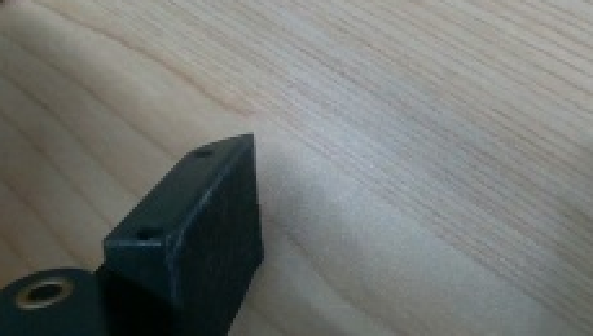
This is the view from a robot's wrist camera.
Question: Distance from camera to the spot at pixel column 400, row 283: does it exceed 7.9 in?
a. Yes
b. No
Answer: b.

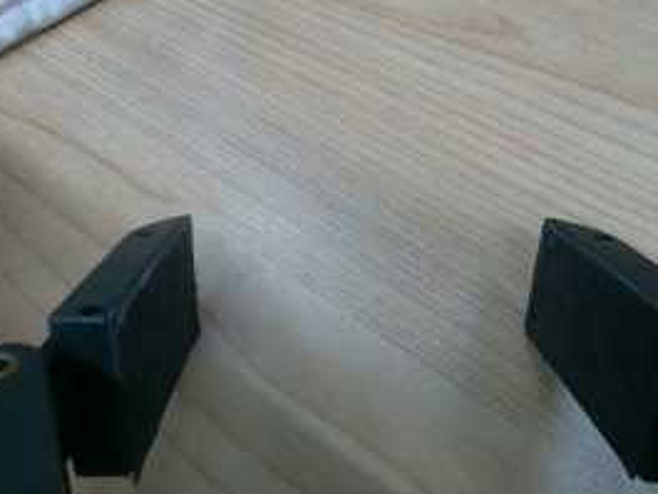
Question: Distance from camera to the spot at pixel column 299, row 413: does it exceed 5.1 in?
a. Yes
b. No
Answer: b.

